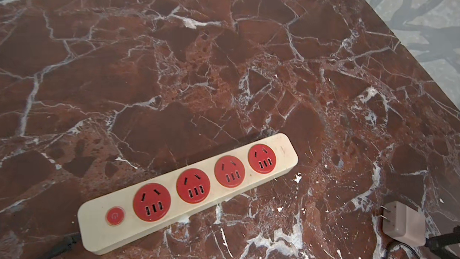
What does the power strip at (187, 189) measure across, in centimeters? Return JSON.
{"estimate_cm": 4.9}
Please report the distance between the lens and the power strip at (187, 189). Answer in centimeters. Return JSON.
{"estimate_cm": 27.0}
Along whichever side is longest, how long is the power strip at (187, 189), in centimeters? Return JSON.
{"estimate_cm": 24.7}
